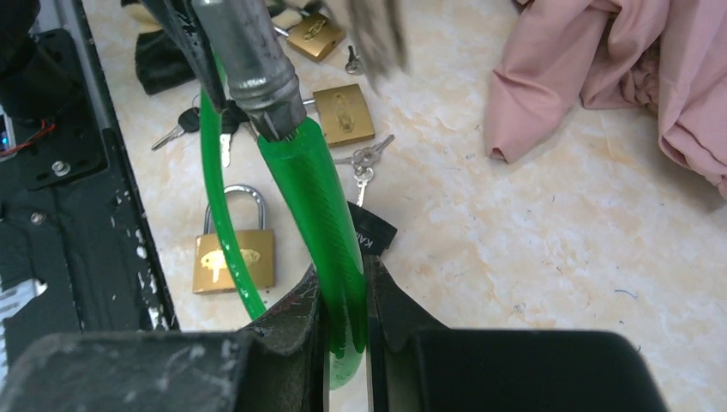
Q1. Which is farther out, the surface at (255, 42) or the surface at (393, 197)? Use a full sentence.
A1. Of the surface at (255, 42) and the surface at (393, 197), the more remote from the camera is the surface at (393, 197).

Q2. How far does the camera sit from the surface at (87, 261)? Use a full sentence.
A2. The distance from the camera to the surface at (87, 261) is 31.9 centimeters.

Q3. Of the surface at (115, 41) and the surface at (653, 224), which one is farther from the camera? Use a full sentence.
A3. Between the surface at (653, 224) and the surface at (115, 41), the one lying at greater depth is the surface at (115, 41).

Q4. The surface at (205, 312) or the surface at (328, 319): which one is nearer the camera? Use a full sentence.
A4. When the surface at (205, 312) and the surface at (328, 319) are compared by distance to the camera, the closer is the surface at (328, 319).

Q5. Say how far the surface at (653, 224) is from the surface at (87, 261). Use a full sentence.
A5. Between the surface at (653, 224) and the surface at (87, 261), the distance is 52.7 centimeters.

